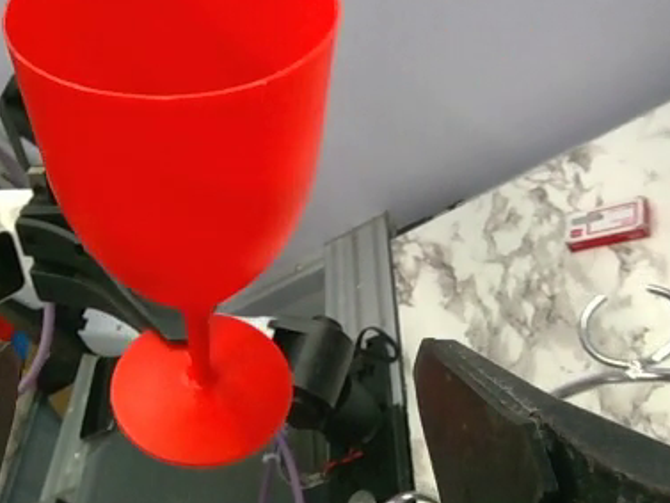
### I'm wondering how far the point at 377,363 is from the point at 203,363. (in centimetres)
48.4cm

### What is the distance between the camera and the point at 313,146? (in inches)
7.5in

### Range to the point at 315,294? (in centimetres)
89.7cm

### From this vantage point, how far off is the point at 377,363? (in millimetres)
731mm

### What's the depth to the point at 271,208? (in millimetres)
187mm

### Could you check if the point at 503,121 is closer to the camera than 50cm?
no

